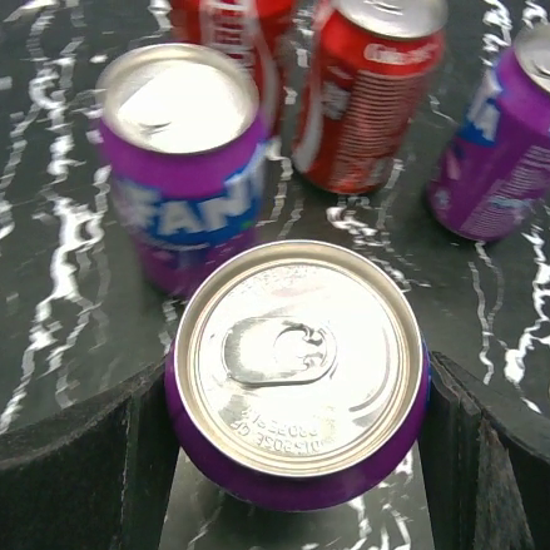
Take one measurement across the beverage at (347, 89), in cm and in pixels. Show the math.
Real span ≈ 5.8 cm
Edge pixels: (306, 83), (419, 101)
Span in pixels = sqrt((419 - 306)^2 + (101 - 83)^2) = 114 px
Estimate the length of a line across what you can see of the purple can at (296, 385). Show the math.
Real span ≈ 6.1 cm
Edge pixels: (296, 241), (296, 510)
Span in pixels = 510 - 241 = 269 px
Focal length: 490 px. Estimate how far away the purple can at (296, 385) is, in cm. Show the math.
Depth = focal length * real span / span in pixels = 490 * 6.1 / 269 = 11.1 cm
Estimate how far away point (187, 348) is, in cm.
10.6
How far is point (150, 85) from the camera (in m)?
0.178
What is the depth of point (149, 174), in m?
0.175
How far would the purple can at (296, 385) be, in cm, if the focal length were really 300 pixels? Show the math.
Depth = focal length * real span / span in pixels = 300 * 6.1 / 269 = 6.8 cm
